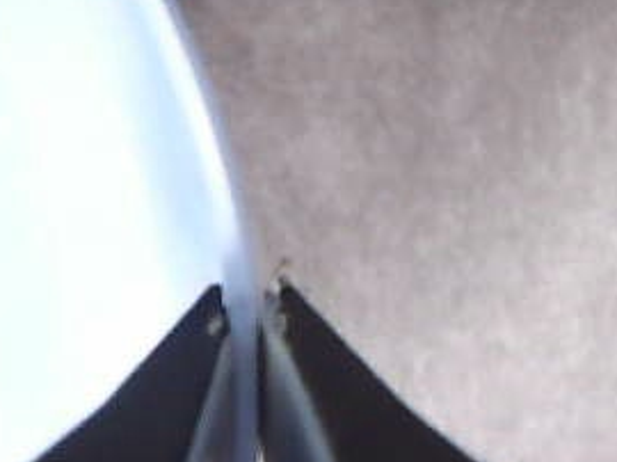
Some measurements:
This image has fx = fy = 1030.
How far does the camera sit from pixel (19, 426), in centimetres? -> Close to 16.7 cm.
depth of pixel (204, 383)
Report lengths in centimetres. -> Close to 10.4 cm.
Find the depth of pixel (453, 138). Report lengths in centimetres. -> It's about 23.5 cm away.
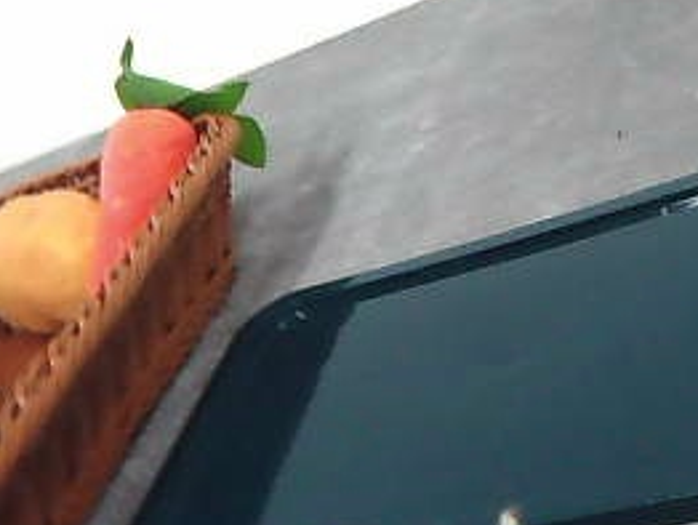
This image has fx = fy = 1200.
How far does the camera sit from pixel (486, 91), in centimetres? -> Close to 59.8 cm.
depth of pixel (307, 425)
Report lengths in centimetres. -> Close to 41.4 cm.
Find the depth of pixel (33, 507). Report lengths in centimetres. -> It's about 41.0 cm away.
